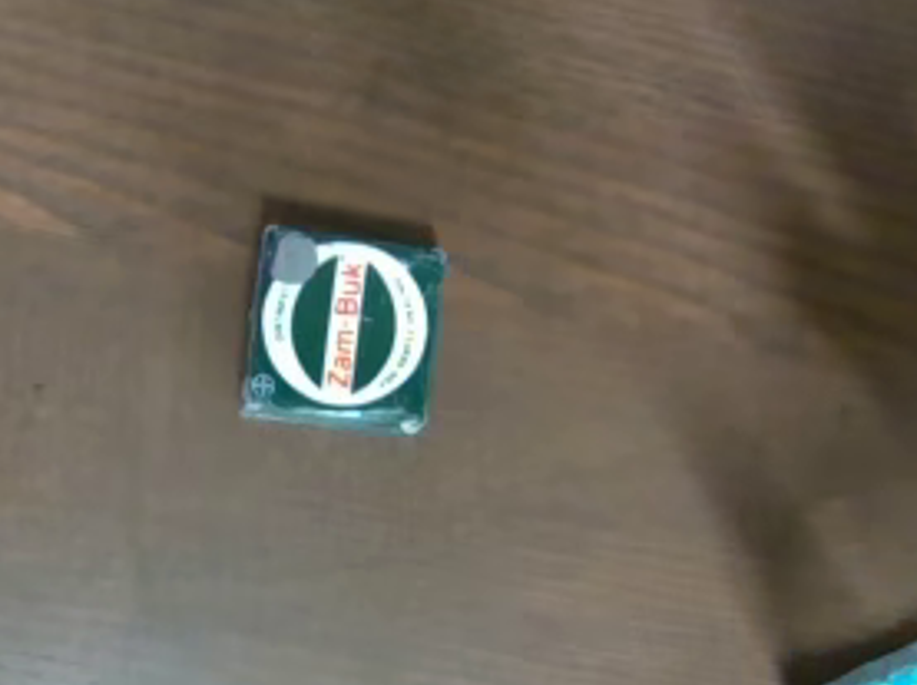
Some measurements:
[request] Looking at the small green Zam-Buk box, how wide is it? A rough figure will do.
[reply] ~62 mm
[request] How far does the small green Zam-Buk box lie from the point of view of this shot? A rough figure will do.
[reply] ~363 mm
